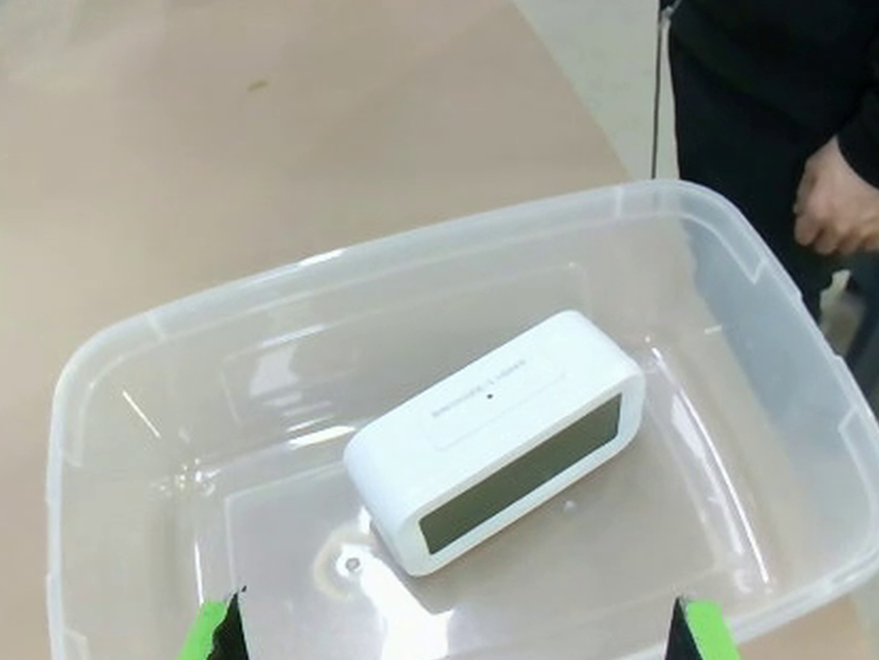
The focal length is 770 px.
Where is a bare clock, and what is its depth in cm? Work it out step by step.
Pixel: (497, 438)
Edge pixels: (372, 516), (634, 359)
Apparent span = √((634 − 372)² + (516 − 359)²) = 305 px
Actual span ≈ 13.3 cm
Depth = focal length × actual span ÷ apparent span = 770 × 13.3 ÷ 305 = 33.6 cm
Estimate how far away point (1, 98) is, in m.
0.695
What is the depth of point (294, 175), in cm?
53.9
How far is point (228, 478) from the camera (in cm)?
40.6
